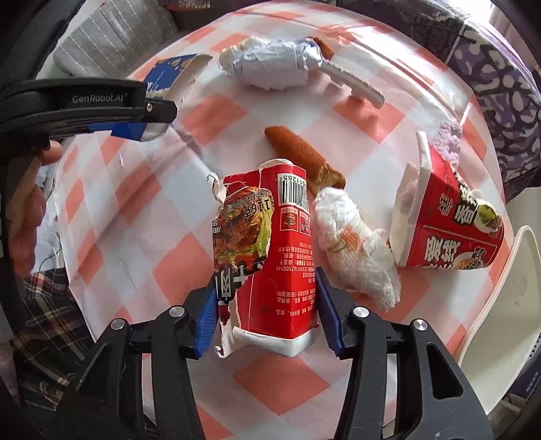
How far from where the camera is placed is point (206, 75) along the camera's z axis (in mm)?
203

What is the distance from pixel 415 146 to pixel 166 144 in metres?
0.240

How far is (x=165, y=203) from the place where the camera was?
16.8 centimetres

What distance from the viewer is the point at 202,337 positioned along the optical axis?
66mm

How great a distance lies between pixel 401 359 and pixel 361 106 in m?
0.198

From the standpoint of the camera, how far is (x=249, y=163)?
0.165 metres

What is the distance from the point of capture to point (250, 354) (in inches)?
5.14

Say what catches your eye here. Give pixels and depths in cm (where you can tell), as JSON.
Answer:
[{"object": "pink-and-white strip", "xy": [352, 83], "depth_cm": 15.5}, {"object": "torn red carton", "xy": [267, 250], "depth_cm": 8.8}, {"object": "crumpled pale-blue paper wad", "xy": [271, 66], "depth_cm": 15.1}, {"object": "crumpled white tissue", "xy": [355, 250]}]

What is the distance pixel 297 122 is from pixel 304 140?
0.021 metres

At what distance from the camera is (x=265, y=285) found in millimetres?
85

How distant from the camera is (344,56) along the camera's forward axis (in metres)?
0.180

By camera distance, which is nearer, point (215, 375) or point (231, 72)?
point (215, 375)

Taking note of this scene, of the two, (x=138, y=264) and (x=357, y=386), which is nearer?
(x=357, y=386)

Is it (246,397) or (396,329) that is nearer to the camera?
(396,329)

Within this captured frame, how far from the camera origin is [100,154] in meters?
0.205

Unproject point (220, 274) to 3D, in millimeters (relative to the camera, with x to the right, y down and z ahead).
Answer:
(-24, 25, 96)

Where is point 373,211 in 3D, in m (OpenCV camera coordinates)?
(0.076, -0.007, 0.142)

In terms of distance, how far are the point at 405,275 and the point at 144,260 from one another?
0.702ft
